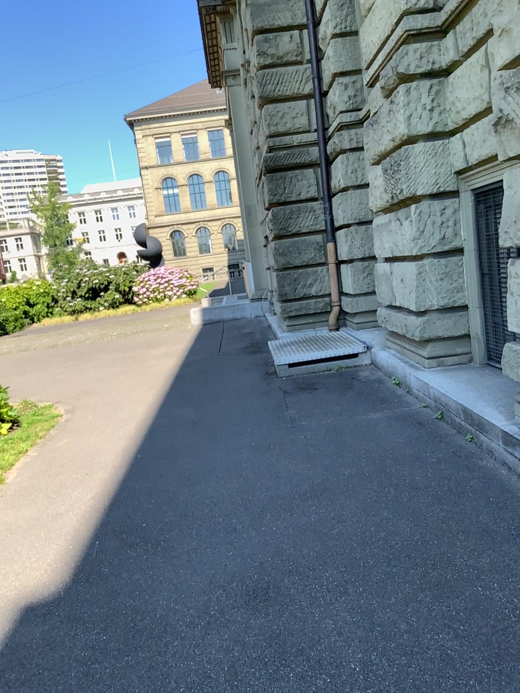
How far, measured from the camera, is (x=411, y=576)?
257cm

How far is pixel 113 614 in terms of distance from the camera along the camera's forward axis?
8.51ft

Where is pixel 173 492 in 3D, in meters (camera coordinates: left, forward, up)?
(0.57, 3.88, -1.03)

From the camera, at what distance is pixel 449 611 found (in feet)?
7.52

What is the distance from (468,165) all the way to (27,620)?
14.2 feet

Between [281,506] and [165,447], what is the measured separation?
1655 millimetres

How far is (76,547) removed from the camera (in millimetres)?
3275

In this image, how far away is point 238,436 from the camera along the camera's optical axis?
4.88 m

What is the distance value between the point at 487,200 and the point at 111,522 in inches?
151

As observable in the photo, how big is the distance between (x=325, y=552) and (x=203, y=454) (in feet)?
6.00

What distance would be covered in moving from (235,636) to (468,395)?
110 inches

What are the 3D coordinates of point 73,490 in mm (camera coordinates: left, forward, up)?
(1342, 4191, -1093)

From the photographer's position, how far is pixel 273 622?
238 centimetres

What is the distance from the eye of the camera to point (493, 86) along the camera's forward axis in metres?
3.37

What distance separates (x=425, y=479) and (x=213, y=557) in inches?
55.3

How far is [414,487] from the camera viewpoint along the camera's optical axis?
11.4 feet

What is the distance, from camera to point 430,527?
296 cm

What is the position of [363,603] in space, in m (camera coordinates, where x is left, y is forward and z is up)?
(-0.43, 2.42, -1.11)
